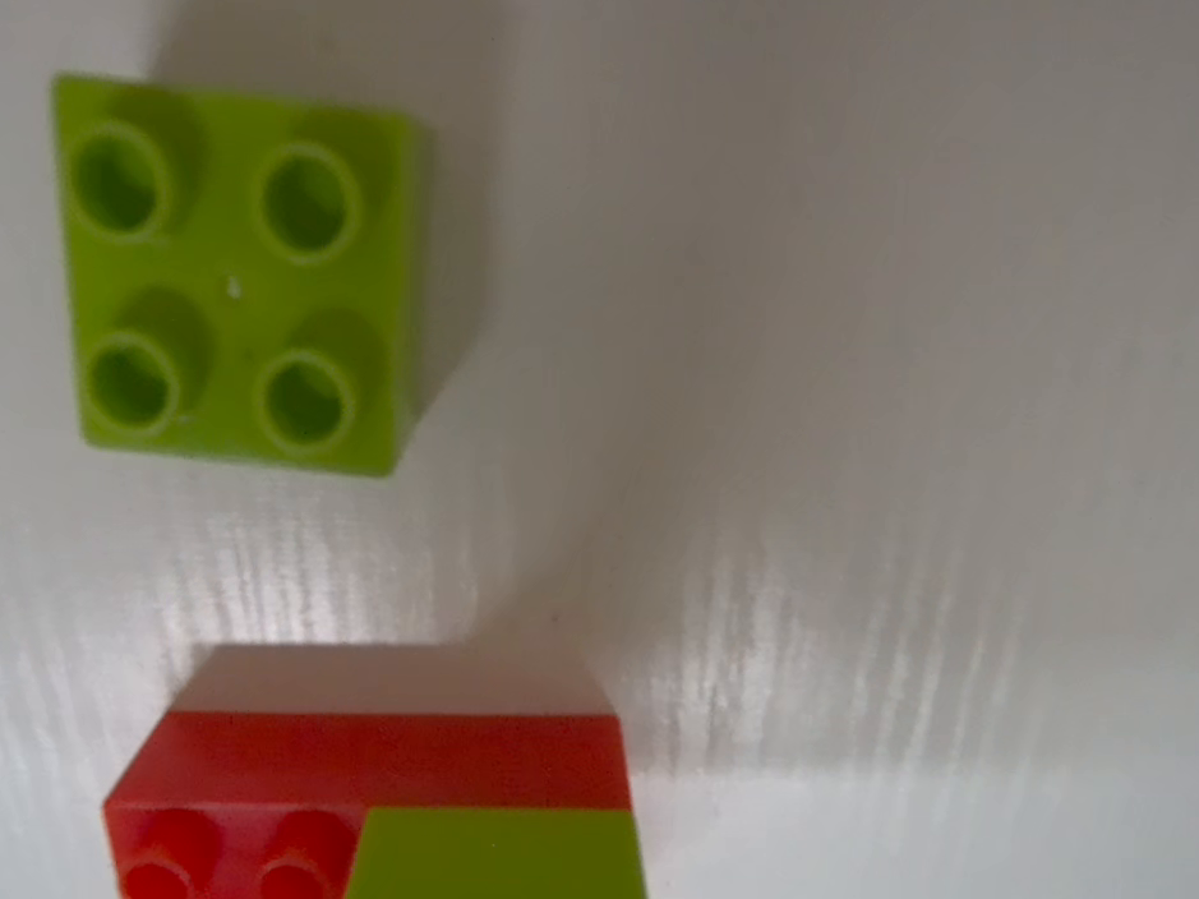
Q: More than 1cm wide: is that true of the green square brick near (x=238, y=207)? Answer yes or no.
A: Yes
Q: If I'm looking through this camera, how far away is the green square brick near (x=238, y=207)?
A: 79mm
